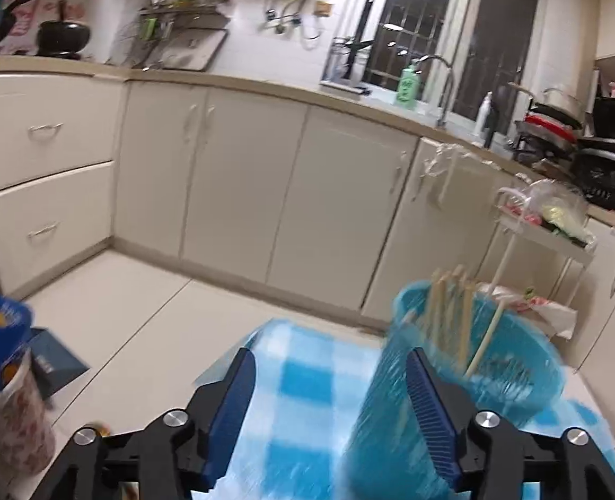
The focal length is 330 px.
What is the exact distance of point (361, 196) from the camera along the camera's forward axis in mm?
1100

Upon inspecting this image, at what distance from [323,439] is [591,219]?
1.32m

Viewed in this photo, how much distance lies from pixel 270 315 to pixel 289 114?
2.397ft

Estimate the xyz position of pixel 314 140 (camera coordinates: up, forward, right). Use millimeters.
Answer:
(375, 1073, 19)

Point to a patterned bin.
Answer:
(20,425)

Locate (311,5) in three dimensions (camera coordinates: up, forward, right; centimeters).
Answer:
(128.9, 136.2, -0.3)

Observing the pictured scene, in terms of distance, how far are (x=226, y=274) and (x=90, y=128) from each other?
810 millimetres

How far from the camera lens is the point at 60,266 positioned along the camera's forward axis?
1019 mm

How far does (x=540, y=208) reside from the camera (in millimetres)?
816

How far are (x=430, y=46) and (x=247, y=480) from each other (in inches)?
76.28

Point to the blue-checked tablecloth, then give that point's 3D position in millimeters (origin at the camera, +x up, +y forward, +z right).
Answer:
(289,405), at (-154, 299, -20)

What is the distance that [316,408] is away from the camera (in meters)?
0.30

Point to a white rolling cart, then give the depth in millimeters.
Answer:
[543,235], 784 millimeters

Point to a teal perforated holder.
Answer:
[464,384]

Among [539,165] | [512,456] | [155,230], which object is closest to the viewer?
[512,456]

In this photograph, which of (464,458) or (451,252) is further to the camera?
(451,252)

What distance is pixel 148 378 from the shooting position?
776mm

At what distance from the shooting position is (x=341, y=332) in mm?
1223

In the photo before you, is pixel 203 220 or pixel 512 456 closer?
pixel 512 456

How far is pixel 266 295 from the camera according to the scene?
126.8 centimetres

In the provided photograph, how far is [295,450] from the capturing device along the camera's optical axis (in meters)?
0.25
